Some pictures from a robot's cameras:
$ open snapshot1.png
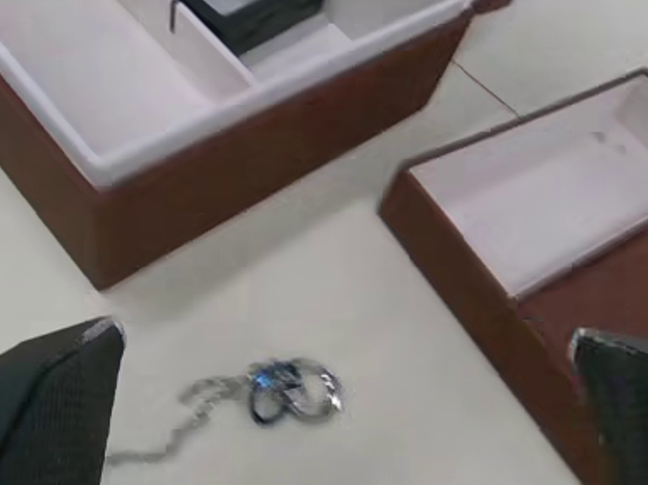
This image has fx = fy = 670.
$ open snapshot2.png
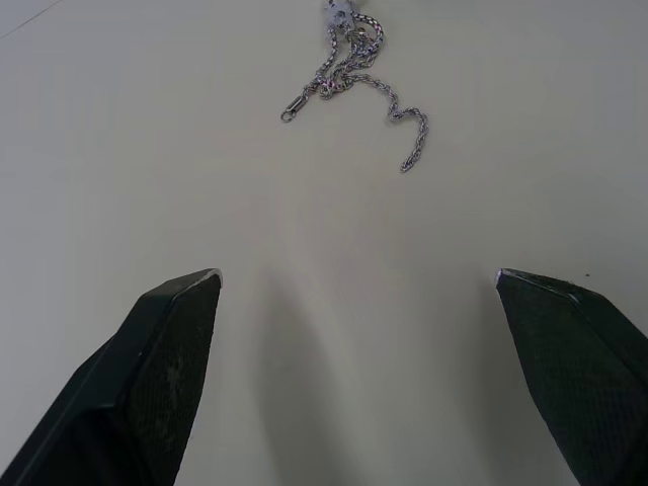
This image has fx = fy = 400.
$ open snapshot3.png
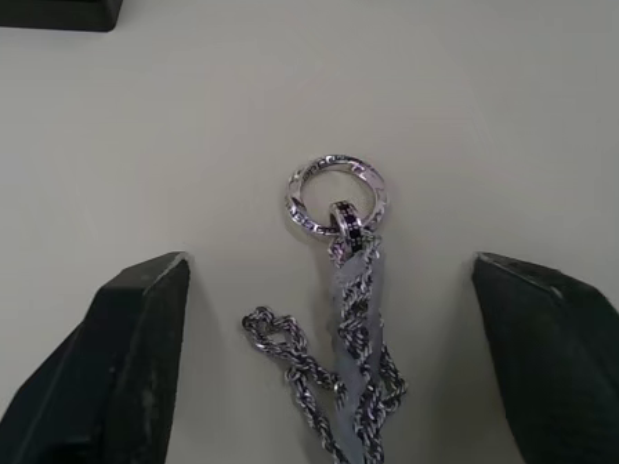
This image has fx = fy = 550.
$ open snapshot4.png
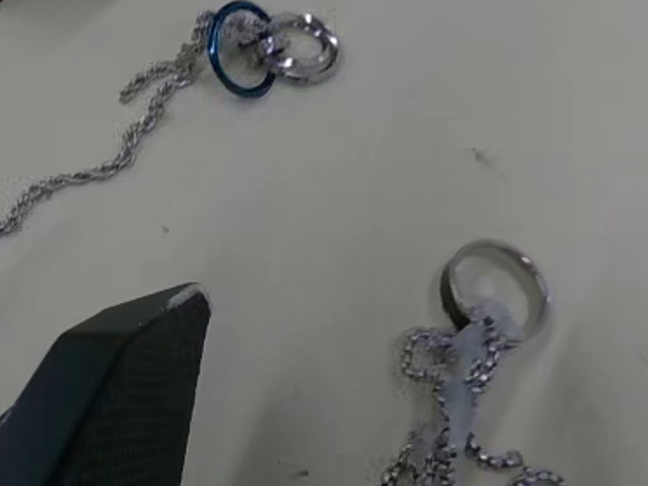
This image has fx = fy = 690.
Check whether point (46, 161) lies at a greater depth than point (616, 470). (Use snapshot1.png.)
Yes
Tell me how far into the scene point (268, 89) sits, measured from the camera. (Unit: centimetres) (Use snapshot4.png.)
15.1cm
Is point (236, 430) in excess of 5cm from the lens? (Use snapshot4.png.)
Yes
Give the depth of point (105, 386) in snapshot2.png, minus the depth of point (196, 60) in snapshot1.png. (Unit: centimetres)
-22.2cm
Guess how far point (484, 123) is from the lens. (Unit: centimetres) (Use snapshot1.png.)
31.7cm
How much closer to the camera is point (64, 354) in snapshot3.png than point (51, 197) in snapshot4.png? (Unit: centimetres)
7.2cm
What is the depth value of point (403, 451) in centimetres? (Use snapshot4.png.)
11.4cm
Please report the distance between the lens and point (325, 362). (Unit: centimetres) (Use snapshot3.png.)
9.5cm
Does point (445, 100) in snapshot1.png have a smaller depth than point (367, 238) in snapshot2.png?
No
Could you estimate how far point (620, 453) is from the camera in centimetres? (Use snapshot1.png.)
9.0cm
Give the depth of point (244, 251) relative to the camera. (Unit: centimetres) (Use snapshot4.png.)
13.1cm
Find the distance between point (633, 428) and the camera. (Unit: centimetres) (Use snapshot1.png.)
8.7cm
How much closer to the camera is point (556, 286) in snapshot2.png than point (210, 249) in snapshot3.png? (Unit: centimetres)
2.3cm
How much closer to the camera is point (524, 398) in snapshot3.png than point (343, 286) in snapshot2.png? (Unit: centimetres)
3.9cm
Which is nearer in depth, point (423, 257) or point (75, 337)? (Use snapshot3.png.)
Point (75, 337)
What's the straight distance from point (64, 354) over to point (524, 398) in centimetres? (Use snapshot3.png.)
6.2cm
